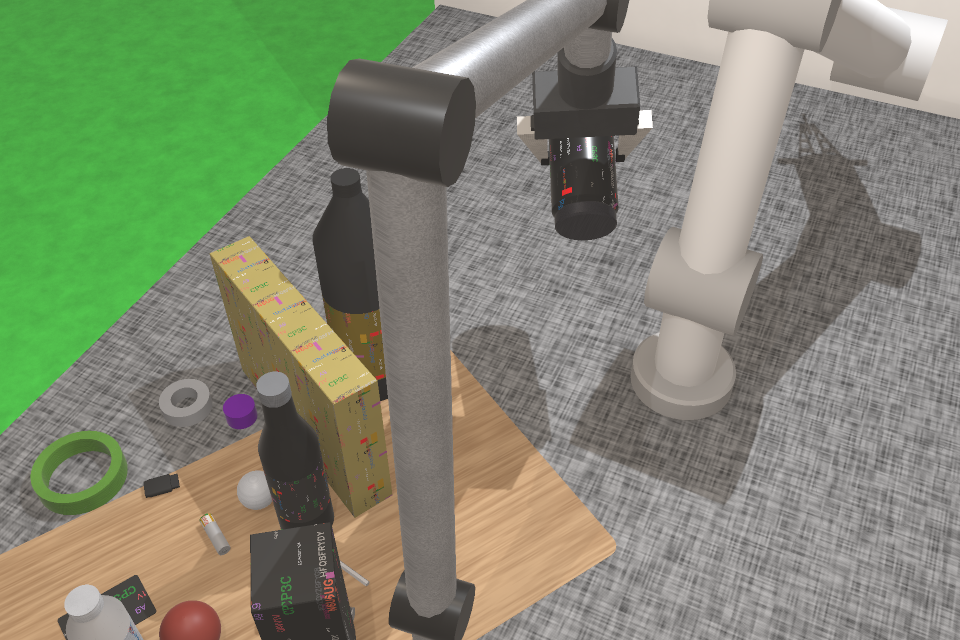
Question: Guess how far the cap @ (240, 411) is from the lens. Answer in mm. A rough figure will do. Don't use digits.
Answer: one thousand one hundred twenty-one millimetres

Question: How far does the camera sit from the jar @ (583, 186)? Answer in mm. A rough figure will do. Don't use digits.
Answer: nine hundred forty-three millimetres

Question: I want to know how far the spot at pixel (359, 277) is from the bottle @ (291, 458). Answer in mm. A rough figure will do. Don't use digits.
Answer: two hundred nine millimetres

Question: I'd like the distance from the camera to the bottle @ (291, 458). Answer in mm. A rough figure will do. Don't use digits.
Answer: nine hundred eighteen millimetres

